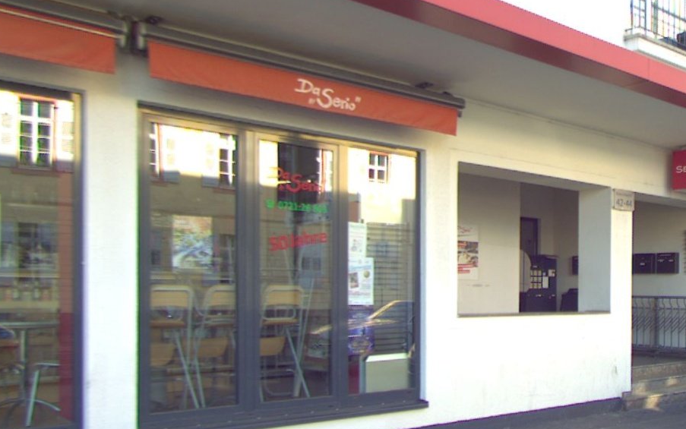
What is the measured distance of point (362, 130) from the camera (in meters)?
6.92

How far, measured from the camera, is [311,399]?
650cm

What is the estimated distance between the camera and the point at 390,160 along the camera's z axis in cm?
784

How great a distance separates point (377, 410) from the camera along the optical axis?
6.78 m

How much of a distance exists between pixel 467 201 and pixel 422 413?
12.8ft

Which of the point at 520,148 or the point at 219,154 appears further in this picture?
the point at 219,154

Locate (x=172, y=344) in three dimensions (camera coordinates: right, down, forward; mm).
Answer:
(-1376, 1033, 6465)

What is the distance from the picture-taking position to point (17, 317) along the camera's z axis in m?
7.34

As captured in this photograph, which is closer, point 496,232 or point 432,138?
point 432,138

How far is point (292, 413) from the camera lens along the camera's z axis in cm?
627

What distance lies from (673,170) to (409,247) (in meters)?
4.45

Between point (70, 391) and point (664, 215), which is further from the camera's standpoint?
point (664, 215)

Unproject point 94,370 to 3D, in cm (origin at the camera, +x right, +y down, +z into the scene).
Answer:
(-169, 106, 555)

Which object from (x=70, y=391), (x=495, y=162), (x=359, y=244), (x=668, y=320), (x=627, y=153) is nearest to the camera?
(x=70, y=391)

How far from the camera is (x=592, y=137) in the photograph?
8.68 meters

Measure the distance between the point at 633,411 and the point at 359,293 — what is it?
3.88 m

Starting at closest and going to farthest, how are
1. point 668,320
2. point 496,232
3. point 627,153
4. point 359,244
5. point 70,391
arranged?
point 70,391, point 359,244, point 627,153, point 496,232, point 668,320

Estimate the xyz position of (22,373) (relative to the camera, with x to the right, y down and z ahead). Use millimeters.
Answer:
(-2835, 1403, 7307)

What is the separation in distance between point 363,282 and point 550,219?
746 centimetres

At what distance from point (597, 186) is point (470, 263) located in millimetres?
2070

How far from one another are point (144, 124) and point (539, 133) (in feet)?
13.9

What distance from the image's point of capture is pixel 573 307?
8491 mm

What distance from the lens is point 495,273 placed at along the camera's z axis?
34.2 feet
